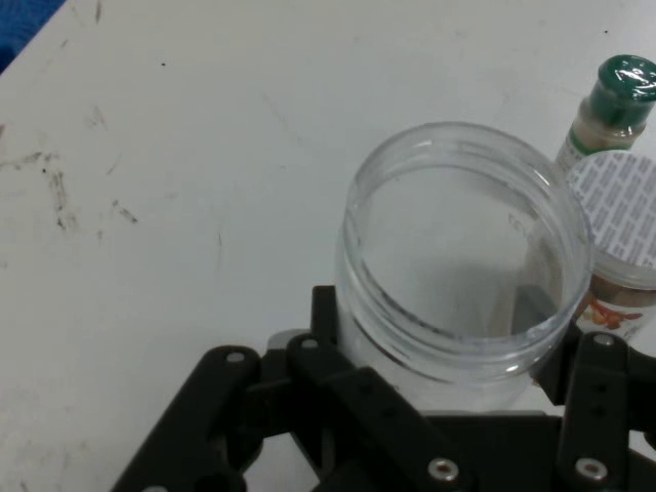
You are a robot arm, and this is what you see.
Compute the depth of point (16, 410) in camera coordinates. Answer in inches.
The camera sees point (16, 410) at a depth of 12.5 inches.
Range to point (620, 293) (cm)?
Seen from the camera, point (620, 293) lies at a depth of 25.8 centimeters.
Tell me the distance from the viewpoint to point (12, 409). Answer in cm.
Looking through the camera, point (12, 409) is about 31.8 centimeters away.
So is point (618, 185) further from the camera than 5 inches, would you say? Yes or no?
Yes
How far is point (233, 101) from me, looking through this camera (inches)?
In this image, the depth of point (233, 101) is roughly 18.2 inches.
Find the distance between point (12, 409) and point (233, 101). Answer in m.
The segment joining point (12, 409) and point (233, 101) has a length of 0.255 meters.
